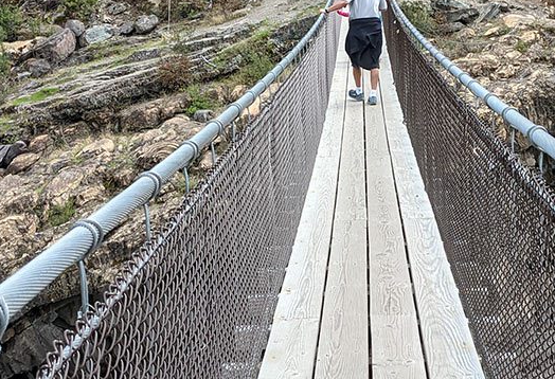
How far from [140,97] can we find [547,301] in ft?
37.0

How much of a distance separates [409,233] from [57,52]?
1288 cm

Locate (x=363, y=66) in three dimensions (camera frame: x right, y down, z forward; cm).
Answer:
(106, -150, 771)

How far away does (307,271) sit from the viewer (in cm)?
411

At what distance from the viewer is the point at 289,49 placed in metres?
13.4

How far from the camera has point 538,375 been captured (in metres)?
2.29

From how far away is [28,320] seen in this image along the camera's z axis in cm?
962

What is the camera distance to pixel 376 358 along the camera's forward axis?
3166 millimetres

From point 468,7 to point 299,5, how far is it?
419cm

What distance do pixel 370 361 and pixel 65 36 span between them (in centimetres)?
1433

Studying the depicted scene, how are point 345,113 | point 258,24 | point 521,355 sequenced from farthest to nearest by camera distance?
point 258,24 → point 345,113 → point 521,355

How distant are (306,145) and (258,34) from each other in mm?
8301

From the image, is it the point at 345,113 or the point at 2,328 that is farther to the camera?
the point at 345,113

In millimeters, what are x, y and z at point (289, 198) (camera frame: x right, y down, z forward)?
(103, 56, 4657)

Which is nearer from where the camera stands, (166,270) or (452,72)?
(166,270)

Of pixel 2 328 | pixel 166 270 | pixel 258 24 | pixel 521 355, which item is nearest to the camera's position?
pixel 2 328

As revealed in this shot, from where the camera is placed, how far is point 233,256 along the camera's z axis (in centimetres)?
286

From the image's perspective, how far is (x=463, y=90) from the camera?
34.1 feet

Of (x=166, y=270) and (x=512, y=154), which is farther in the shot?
(x=512, y=154)

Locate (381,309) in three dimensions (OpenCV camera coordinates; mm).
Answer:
(582, 654, 3577)

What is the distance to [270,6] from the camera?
634 inches

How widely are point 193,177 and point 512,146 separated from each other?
6.49 m

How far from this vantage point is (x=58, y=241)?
1635mm
